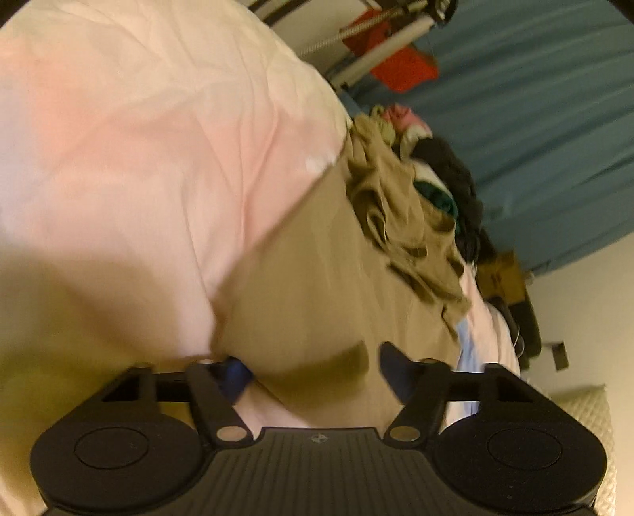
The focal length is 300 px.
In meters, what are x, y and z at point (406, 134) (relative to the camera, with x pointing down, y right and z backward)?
(-0.567, 0.347, -1.044)

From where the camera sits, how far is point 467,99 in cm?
105.7

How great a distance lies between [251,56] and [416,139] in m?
0.975

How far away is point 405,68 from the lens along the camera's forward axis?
0.820 m

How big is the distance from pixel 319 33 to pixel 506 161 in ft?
3.646

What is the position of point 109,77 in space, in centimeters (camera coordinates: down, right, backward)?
(-11.6, -12.2, -10.8)

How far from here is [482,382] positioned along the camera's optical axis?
0.261 feet

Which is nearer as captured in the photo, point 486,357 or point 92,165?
point 92,165

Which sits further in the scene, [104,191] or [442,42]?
[442,42]

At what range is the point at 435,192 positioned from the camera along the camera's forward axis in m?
1.040

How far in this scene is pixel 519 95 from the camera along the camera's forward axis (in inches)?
37.13

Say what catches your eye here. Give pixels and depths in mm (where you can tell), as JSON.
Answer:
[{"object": "pink sheet", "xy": [138, 139], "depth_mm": 119}, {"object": "metal rack", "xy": [380, 52], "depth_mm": 704}, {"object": "tan cloth", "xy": [317, 258]}, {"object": "blue curtain", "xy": [555, 118]}]

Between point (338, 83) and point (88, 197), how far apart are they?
0.906 meters

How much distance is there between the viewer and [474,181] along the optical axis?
51.04 inches

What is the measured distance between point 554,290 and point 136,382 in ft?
6.704

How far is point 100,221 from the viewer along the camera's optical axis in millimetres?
95

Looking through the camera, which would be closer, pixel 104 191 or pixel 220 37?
pixel 104 191

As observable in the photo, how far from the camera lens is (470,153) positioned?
1.213m
